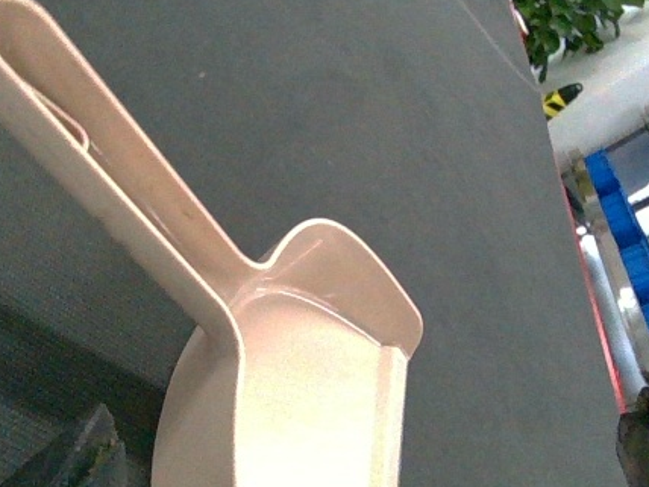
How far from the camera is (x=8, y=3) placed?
0.565 feet

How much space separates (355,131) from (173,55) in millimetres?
203

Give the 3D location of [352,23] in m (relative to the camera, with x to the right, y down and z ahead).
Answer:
(0.031, -0.243, 0.687)

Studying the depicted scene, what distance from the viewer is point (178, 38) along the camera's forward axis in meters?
0.404

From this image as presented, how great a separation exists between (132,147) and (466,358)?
360 mm

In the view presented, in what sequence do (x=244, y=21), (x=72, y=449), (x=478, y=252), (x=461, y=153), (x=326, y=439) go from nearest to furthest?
(x=72, y=449)
(x=326, y=439)
(x=244, y=21)
(x=478, y=252)
(x=461, y=153)

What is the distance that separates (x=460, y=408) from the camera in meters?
0.448

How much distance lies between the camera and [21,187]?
0.837 ft

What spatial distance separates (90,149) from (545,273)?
68.4 centimetres

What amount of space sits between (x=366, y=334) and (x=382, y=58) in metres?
0.420

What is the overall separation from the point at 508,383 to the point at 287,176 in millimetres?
277

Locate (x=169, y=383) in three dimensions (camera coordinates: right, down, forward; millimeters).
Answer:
(-66, 60, 260)

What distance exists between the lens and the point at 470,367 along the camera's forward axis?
19.52 inches

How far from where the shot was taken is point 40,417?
213 millimetres

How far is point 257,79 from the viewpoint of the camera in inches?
18.04

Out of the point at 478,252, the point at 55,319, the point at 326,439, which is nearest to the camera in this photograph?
the point at 55,319

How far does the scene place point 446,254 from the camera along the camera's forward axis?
22.39 inches

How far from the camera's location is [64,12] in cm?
33.4

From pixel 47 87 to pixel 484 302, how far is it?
47.2 centimetres

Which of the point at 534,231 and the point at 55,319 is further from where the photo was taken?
the point at 534,231

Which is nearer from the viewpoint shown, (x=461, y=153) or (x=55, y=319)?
(x=55, y=319)

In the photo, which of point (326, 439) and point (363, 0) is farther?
point (363, 0)

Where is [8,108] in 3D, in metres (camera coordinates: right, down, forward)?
(-0.079, -0.034, 0.154)
